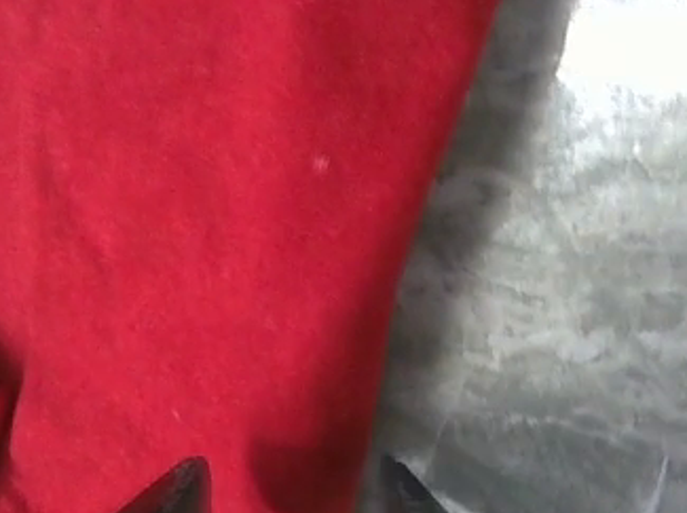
Q1. Relative to the TCP, is the red cloth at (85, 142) off to the right?
A: No
B: Yes
A1. A: No

Q2. How much approach distance remains between the fingertips and the red cloth?
A: 0.054 meters
B: 0.031 meters
A2. A: 0.054 meters

